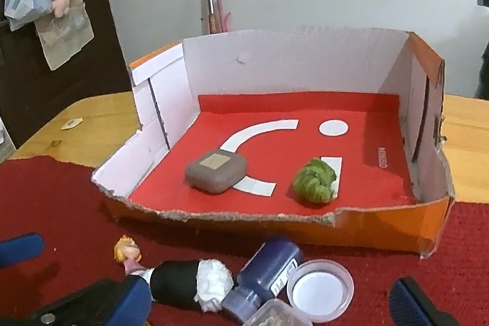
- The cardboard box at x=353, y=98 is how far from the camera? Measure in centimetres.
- The camera is 33.3 centimetres from the cardboard box at x=353, y=98.
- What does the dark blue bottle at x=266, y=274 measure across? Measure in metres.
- I'd estimate 0.026 metres.
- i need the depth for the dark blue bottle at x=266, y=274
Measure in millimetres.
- Maybe 174 millimetres.
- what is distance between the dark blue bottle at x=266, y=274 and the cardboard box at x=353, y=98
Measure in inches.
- ~9.7 inches
